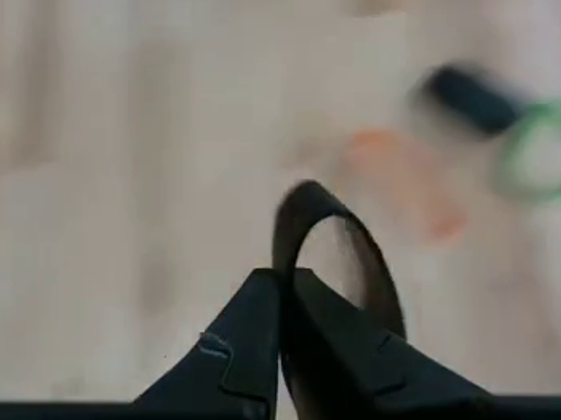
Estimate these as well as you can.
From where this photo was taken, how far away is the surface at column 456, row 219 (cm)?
about 30 cm
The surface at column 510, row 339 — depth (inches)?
about 11 in
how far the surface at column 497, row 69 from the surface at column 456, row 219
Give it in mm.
about 98 mm
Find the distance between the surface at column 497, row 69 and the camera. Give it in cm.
about 32 cm
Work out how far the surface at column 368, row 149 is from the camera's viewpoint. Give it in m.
about 0.31 m
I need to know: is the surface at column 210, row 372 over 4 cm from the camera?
yes
